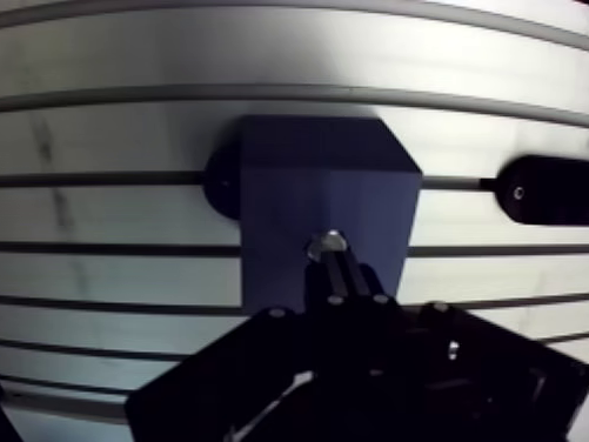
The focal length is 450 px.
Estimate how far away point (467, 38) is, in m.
0.208
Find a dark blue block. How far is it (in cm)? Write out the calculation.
Position in the image: (329, 171)
Edge pixels: (241, 214), (414, 211)
Size in pixels = √((414 - 241)² + (214 - 211)²) = 173 px
Physical size ≈ 7.3 cm
Depth = focal length × physical size / size in pixels = 450 × 7.3 / 173 = 19.0 cm
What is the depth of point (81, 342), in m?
0.326
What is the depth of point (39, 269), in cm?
29.0
